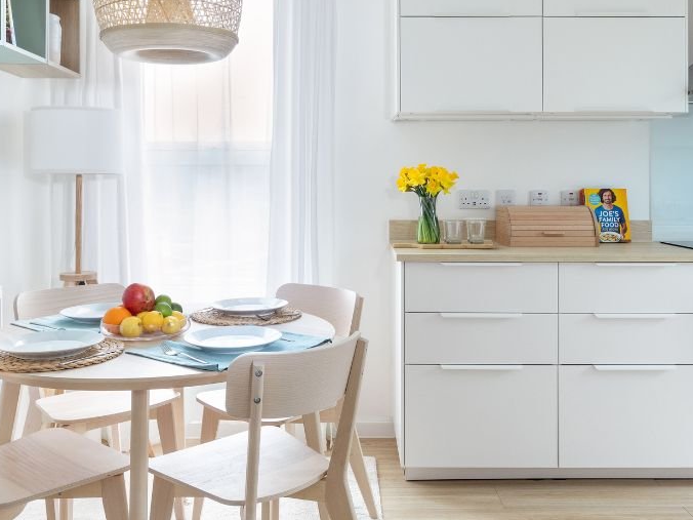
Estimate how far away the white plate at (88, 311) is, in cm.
247.7
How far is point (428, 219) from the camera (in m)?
3.504
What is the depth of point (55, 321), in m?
2.385
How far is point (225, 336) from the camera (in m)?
2.152
